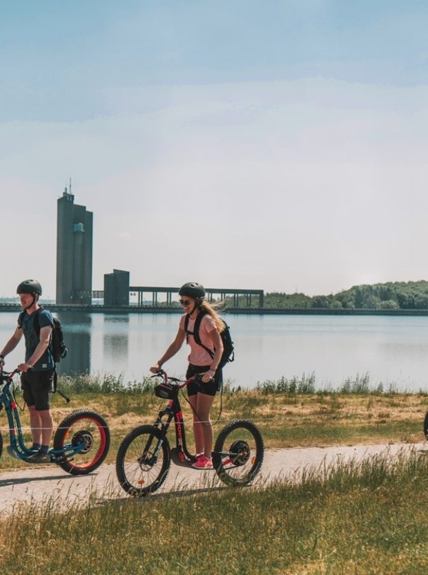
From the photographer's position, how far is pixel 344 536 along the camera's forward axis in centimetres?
561

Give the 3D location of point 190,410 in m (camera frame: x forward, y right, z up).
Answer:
(17.03, -0.54, -2.79)

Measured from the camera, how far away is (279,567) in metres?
5.04

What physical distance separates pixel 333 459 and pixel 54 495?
11.4ft

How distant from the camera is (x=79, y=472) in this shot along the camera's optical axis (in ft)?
27.1

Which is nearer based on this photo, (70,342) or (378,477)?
(378,477)

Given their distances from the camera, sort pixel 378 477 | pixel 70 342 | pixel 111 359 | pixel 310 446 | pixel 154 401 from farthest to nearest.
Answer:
pixel 70 342 → pixel 111 359 → pixel 154 401 → pixel 310 446 → pixel 378 477

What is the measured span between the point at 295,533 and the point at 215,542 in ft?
2.15

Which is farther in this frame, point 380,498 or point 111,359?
point 111,359

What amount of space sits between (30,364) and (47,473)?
1327 millimetres

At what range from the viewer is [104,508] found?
20.5ft

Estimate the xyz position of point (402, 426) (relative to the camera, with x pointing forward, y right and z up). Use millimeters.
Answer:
(13367, 3359, -2472)

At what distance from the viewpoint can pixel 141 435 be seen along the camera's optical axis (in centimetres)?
699

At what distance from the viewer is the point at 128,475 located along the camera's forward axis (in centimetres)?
698

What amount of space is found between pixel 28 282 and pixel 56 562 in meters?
3.71

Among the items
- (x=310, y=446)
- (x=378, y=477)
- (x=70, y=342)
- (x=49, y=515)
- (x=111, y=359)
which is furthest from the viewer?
(x=70, y=342)

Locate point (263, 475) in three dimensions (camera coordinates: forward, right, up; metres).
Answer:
(8.31, 0.55, -2.09)

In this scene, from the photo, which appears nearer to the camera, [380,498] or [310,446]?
[380,498]

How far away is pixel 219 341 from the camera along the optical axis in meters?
7.49

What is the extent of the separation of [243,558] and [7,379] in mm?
3804

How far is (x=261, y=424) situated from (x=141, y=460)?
665 cm

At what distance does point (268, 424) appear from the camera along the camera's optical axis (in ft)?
44.0

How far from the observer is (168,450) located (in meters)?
7.25
